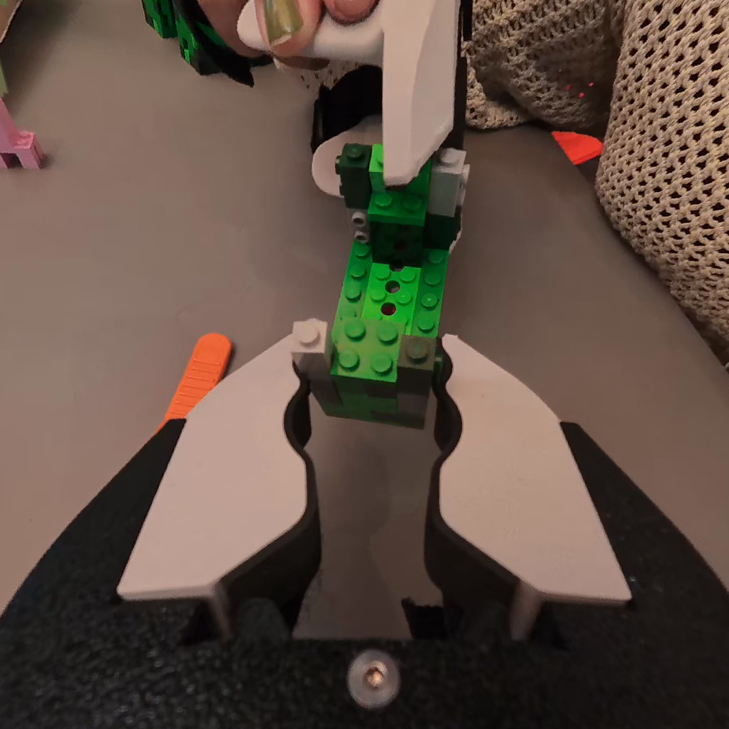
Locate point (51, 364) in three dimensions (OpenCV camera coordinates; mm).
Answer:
(-138, 0, 196)

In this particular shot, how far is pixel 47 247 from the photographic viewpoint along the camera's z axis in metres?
0.233

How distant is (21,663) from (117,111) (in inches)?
14.04

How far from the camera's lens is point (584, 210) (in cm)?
33.5

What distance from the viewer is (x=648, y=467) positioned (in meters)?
0.214

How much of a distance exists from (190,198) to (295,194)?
6.5 cm

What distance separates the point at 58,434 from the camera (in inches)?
7.06

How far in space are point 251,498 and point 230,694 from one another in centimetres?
3.1

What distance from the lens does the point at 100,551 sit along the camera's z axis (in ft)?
0.218

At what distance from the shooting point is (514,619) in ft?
0.210

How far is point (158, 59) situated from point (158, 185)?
162mm

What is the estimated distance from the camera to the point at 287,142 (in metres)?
0.322

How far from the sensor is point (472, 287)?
26.7 centimetres

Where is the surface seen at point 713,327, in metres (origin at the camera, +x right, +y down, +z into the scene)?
(0.213, -0.022, 0.267)

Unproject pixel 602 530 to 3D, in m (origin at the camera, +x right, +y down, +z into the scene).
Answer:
(0.038, 0.027, 0.070)

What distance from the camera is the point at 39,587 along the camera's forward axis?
6.2cm
